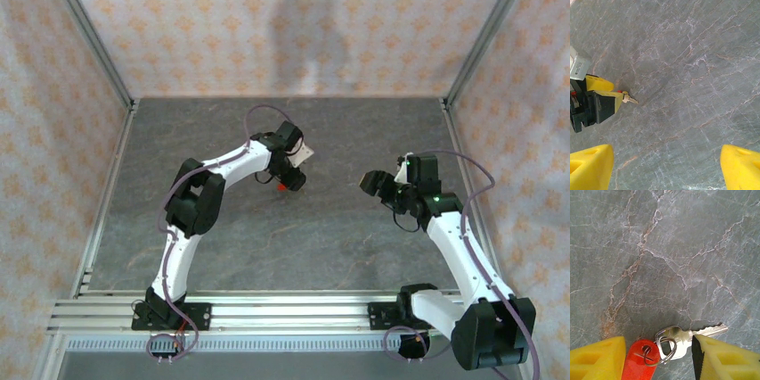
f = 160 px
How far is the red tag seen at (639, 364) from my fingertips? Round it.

0.03 m

